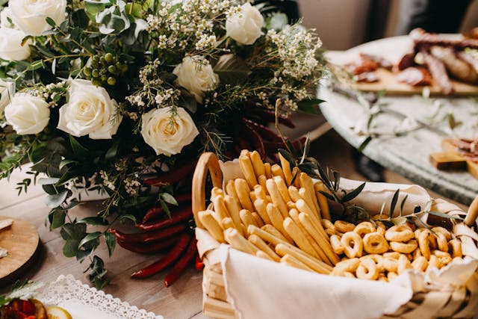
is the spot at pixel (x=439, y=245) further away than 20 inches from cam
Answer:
Yep.
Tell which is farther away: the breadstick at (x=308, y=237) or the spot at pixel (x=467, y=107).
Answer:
The spot at pixel (x=467, y=107).
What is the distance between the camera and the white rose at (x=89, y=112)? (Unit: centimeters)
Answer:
Around 88.9 centimeters.
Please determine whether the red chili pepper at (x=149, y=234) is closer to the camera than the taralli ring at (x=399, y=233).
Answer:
Nope.
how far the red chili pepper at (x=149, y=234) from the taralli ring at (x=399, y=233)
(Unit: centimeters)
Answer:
Around 38.6 centimeters.
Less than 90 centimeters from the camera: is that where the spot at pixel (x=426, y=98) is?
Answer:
Nope.
